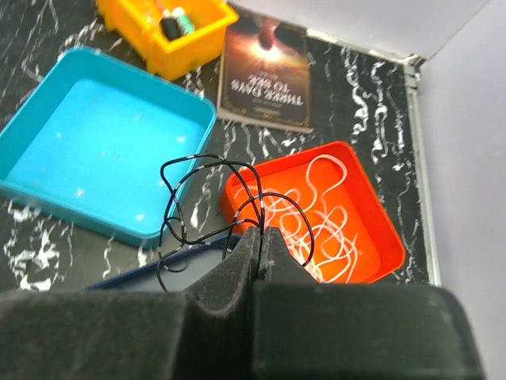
Compared to 3 inches, is the book wider? Return a boolean. Answer: True
What's the depth to the orange tray located at (360, 252) (inches)? Say it as you would aloud. Answer: Nineteen inches.
How far away does the book sit from the point where this was shot (inches)? Say it as you would aloud. Answer: Twenty-one inches.
